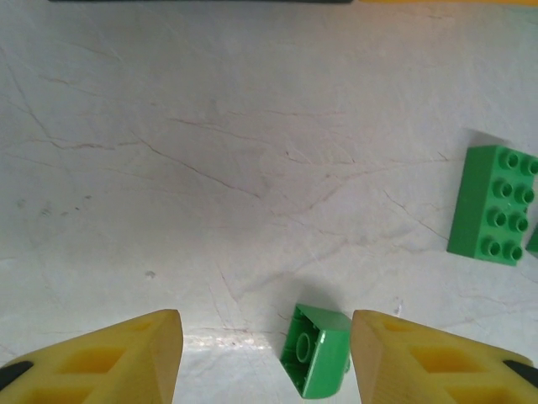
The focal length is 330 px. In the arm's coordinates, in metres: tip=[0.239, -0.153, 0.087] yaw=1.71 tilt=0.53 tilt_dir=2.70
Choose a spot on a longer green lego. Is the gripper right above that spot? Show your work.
Longer green lego: pixel (490, 223)
Where the gripper would land: (220, 273)
Offset right in the picture ~ 0.142 m
Offset up in the picture ~ 0.023 m
Picture right, in the arm's axes = (cos(yaw), sin(yaw)) = (cos(1.71), sin(1.71)) = (-0.139, 0.990)
Picture up, in the arm's axes = (-sin(yaw), cos(yaw)) = (-0.990, -0.139)
Move = offset right * picture right + offset up * picture up = 0.142 * (-0.139, 0.990) + 0.023 * (-0.990, -0.139) = (-0.043, 0.137) m
Target = tip + move = (0.239, -0.153) + (-0.043, 0.137) = (0.196, -0.016) m
Distance to move = sqrt((-0.043)**2 + 0.137**2) = 0.144 m
Lined up (within 0.02 m)? 0.144 >= 0.02, so no
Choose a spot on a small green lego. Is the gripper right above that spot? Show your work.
Small green lego: pixel (314, 359)
Where the gripper would land: (220, 273)
Offset right in the picture ~ 0.035 m
Offset up in the picture ~ -0.032 m
Picture right, in the arm's axes = (cos(yaw), sin(yaw)) = (cos(1.71), sin(1.71)) = (-0.139, 0.990)
Picture up, in the arm's axes = (-sin(yaw), cos(yaw)) = (-0.990, -0.139)
Move = offset right * picture right + offset up * picture up = 0.035 * (-0.139, 0.990) + (-0.032) * (-0.990, -0.139) = (0.027, 0.039) m
Target = tip + move = (0.239, -0.153) + (0.027, 0.039) = (0.266, -0.114) m
Distance to move = sqrt(0.027**2 + 0.039**2) = 0.047 m
Lined up (within 0.02 m)? 0.047 >= 0.02, so no
